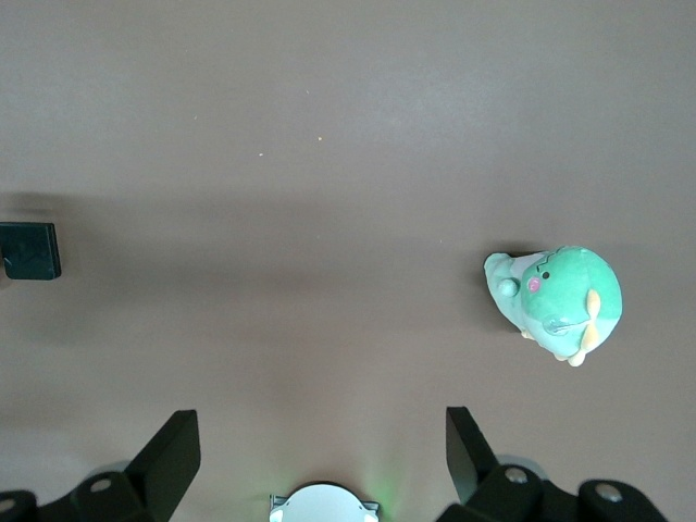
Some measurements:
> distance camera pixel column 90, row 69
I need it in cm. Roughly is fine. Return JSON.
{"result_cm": 55}
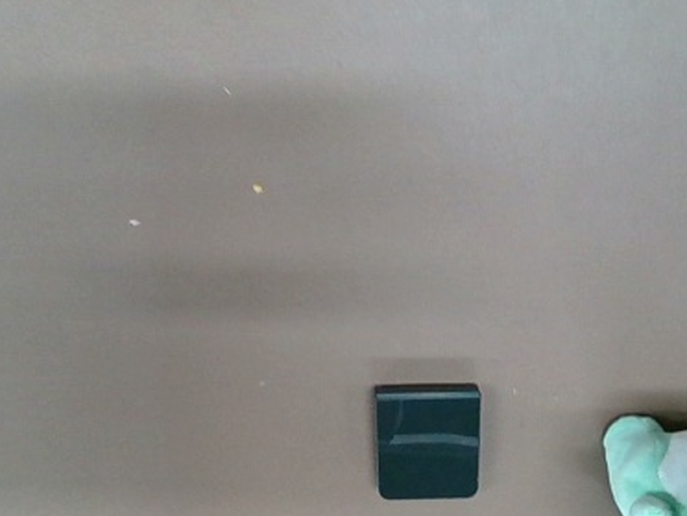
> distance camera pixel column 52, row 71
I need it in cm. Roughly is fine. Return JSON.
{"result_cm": 45}
